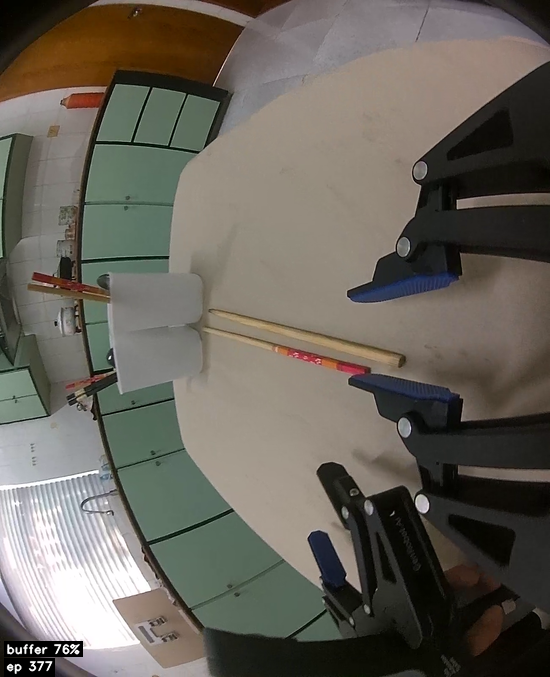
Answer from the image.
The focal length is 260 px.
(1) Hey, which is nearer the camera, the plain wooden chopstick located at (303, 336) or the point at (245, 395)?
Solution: plain wooden chopstick located at (303, 336)
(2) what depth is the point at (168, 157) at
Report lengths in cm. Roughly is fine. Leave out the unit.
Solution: 111
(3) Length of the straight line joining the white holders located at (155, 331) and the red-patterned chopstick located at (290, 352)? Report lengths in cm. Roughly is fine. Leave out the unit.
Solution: 19
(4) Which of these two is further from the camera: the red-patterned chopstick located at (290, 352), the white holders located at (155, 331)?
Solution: white holders
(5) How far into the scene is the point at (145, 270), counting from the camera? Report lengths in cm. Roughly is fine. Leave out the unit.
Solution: 149
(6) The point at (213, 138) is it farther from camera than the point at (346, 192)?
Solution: Yes
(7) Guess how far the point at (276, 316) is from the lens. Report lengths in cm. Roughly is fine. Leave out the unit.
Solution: 21
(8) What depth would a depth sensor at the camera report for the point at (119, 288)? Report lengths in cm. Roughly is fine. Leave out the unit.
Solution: 24
